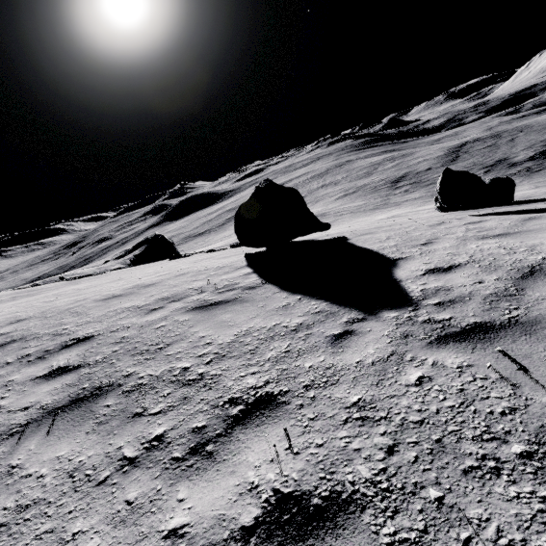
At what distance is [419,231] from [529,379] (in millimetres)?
6360

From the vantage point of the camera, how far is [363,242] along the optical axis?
827 centimetres

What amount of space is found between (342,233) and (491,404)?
10.2 m

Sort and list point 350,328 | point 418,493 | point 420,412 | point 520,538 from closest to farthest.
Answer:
point 520,538 < point 418,493 < point 420,412 < point 350,328

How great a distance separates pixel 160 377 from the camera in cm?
373

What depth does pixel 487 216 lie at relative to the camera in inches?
358

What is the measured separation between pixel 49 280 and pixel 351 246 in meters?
46.2

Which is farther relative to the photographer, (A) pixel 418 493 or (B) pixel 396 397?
(B) pixel 396 397

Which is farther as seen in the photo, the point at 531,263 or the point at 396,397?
the point at 531,263

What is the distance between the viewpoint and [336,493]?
1927 millimetres

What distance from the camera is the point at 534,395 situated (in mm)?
2213

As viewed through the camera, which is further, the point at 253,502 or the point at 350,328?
the point at 350,328

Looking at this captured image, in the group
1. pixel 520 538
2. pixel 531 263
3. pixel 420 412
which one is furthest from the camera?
pixel 531 263

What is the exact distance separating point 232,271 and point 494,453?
6856mm

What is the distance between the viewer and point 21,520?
2.33 metres

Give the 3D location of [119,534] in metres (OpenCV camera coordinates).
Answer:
(-0.96, 1.65, 2.04)

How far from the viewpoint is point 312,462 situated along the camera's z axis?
2160 mm

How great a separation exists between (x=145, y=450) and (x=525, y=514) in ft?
8.61

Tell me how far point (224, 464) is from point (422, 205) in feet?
84.9

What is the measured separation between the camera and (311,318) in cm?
430

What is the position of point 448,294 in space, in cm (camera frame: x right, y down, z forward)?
(230, 27, 397)

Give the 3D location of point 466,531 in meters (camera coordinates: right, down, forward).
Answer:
(0.99, 1.32, 1.59)

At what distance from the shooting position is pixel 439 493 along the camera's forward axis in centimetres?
178
